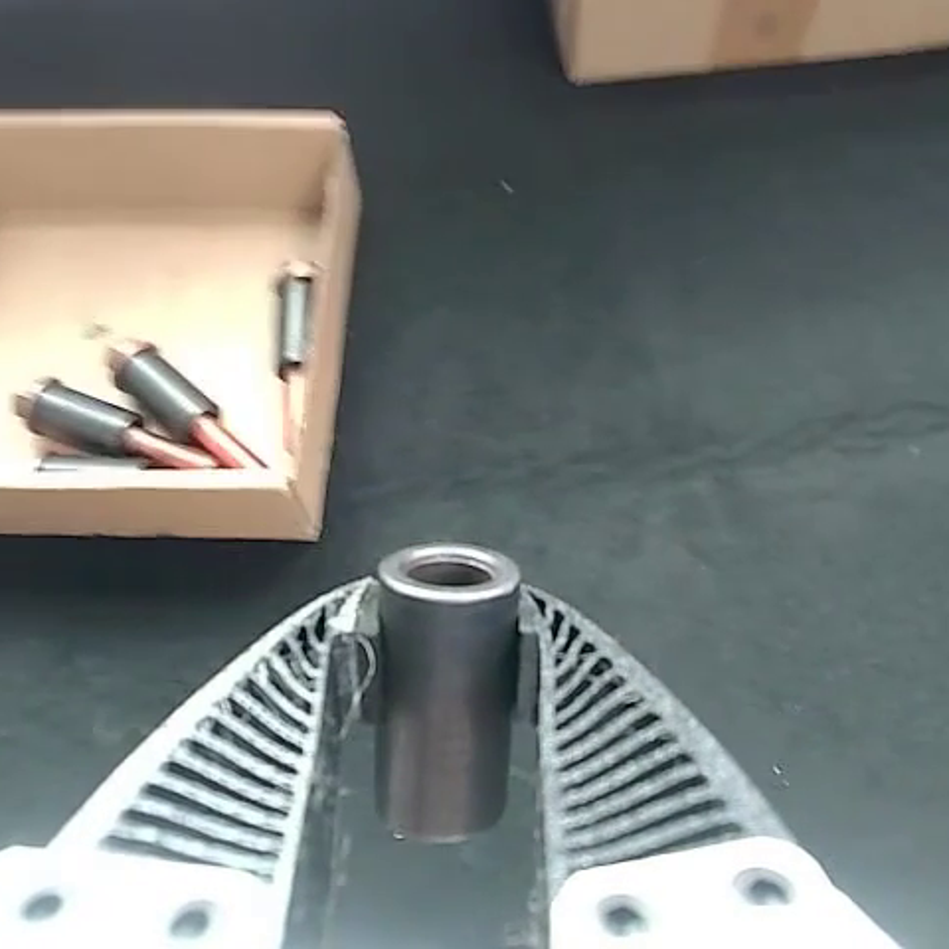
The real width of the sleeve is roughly 2 centimetres.
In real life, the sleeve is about 4 centimetres long.
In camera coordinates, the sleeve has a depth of 12 centimetres.
